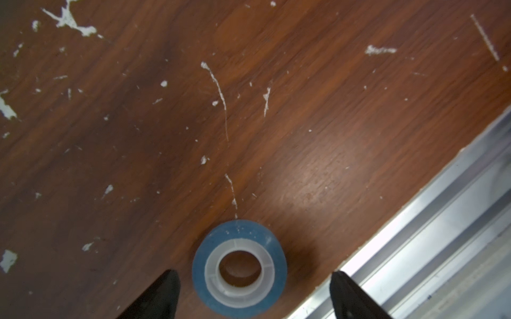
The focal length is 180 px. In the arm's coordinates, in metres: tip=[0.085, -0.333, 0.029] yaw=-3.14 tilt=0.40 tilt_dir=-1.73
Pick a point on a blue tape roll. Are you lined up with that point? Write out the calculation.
Blue tape roll: pixel (239, 267)
Where the gripper would land: (254, 259)
Offset right in the picture ≈ -0.009 m
Offset up in the picture ≈ -0.005 m
Picture right, in the arm's axes = (cos(yaw), sin(yaw)) = (cos(-3.14), sin(-3.14)) = (-1.000, -0.002)
Picture up, in the arm's axes = (-sin(yaw), cos(yaw)) = (0.002, -1.000)
Move = offset right · picture right + offset up · picture up = -0.009 · (-1.000, -0.002) + (-0.005) · (0.002, -1.000) = (0.009, 0.005) m
Target = tip + move = (0.085, -0.333) + (0.009, 0.005) = (0.094, -0.328) m
Length of the move = √(0.009² + 0.005²) = 0.010 m
Lined up (within 0.02 m)? 0.010 < 0.02, so yes
